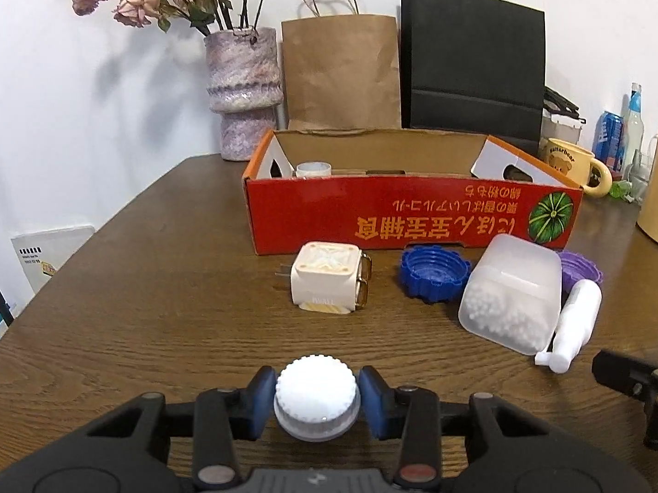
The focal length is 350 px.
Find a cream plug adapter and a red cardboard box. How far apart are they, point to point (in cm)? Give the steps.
Cream plug adapter: at (326, 277), depth ≈ 21.8 cm
Red cardboard box: at (413, 213), depth ≈ 27.8 cm
Difference across the image ≈ 9.4 cm
Depth difference = 27.8 - 21.8 = 6.0 cm
Total distance = √(difference across the image² + depth difference²) = √(9.4² + 6.0²) = 11.2 cm
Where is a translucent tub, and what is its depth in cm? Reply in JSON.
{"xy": [510, 298], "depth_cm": 18.5}
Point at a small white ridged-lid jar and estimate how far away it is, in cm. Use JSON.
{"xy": [317, 402], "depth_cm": 13.5}
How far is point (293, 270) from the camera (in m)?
0.223
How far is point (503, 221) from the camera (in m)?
0.285
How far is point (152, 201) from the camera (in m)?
0.445
